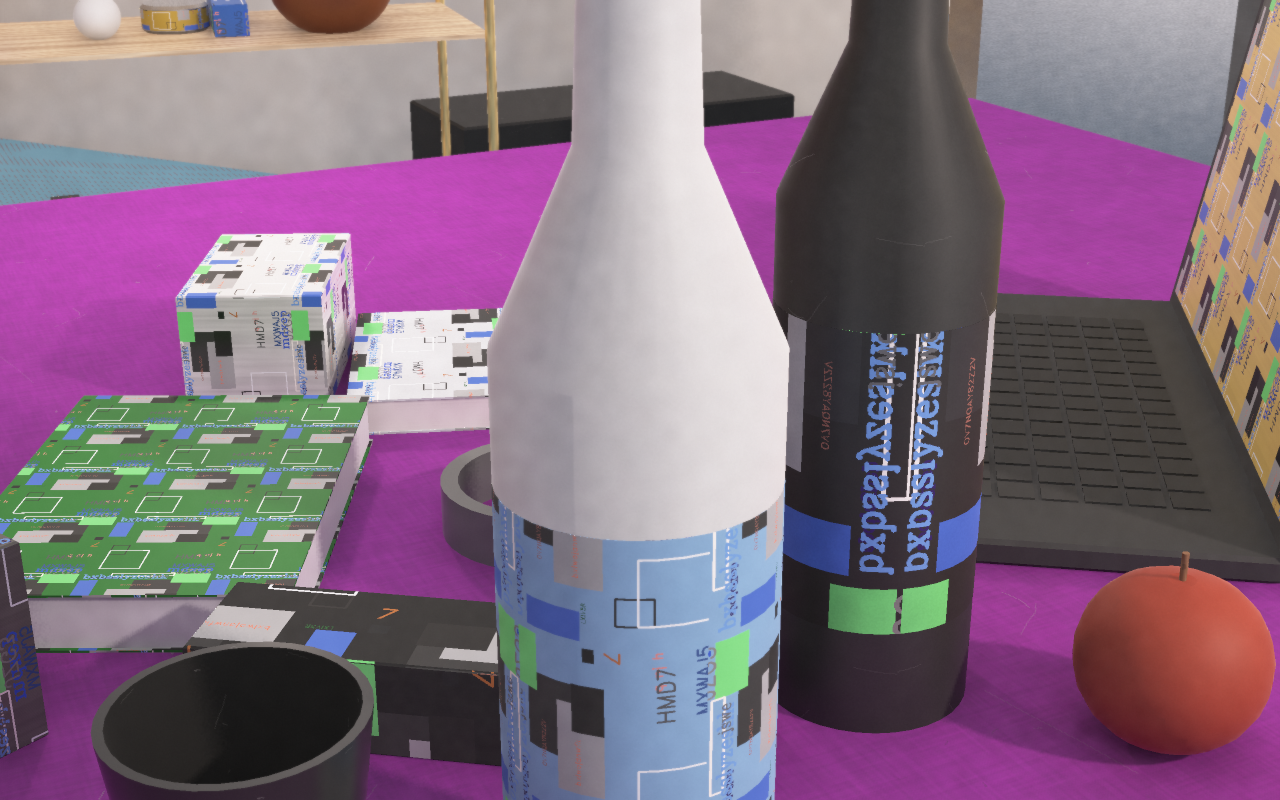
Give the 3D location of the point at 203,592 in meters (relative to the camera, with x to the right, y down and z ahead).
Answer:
(-0.167, 0.074, 0.636)

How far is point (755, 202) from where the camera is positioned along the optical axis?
50.25 inches

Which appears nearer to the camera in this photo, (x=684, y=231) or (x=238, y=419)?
(x=684, y=231)

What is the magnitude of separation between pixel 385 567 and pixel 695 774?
0.31 meters

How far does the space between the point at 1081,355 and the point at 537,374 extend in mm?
591

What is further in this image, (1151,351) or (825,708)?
(1151,351)

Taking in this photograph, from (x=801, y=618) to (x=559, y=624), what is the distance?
19.3cm

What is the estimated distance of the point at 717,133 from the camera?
1.50m

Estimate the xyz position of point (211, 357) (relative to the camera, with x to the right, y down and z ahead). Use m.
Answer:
(-0.223, -0.022, 0.865)

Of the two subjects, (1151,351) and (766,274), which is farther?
(766,274)

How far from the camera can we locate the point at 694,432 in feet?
1.27

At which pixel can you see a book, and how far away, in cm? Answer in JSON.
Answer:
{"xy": [178, 510], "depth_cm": 70.4}

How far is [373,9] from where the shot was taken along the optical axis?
210.4 centimetres

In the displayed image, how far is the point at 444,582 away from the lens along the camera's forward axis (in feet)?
2.29

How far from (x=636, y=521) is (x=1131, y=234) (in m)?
0.88

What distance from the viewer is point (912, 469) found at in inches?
21.78

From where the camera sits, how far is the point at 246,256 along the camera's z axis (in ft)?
3.02

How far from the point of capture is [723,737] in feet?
1.39
